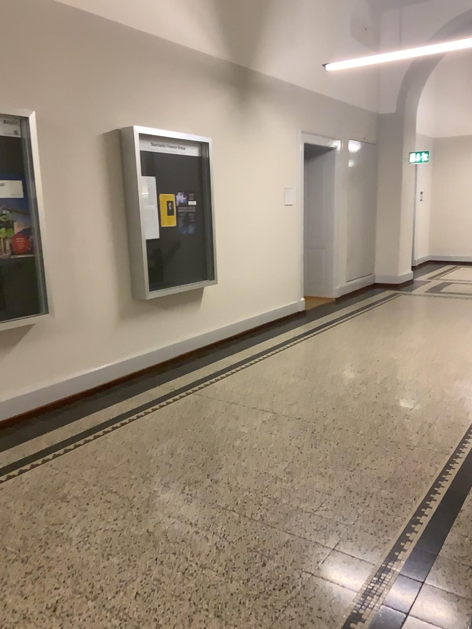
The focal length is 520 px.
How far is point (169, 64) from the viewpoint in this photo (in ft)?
16.1

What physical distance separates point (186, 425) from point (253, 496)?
3.42 feet

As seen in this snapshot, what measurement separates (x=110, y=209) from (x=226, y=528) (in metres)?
2.92

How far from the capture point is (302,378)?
15.2 feet

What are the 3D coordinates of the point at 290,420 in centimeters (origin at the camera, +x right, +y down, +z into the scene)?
(39, 81, 375)

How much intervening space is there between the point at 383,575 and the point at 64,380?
2.84 meters

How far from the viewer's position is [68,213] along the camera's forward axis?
4.12 metres

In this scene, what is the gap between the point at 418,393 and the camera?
13.8 feet

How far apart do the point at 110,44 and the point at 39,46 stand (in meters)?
0.72

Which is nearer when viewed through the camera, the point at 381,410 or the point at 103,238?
the point at 381,410

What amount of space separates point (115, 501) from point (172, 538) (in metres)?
0.46

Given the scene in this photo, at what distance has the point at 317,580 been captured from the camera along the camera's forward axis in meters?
2.13

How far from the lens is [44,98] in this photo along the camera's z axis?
12.6 ft

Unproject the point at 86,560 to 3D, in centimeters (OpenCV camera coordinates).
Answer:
(-65, 110, 228)

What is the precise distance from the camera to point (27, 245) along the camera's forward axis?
3752 millimetres

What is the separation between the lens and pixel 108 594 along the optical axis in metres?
2.08

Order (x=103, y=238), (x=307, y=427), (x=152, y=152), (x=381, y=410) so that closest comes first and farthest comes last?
1. (x=307, y=427)
2. (x=381, y=410)
3. (x=103, y=238)
4. (x=152, y=152)

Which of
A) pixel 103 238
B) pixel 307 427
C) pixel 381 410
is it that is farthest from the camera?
pixel 103 238

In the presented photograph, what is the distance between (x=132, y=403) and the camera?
4137 mm

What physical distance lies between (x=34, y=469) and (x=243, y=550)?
57.4 inches

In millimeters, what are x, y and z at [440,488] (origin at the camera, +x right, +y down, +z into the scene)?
(1075, 951, 2746)

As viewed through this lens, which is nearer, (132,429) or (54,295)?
(132,429)

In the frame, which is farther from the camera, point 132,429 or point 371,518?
point 132,429
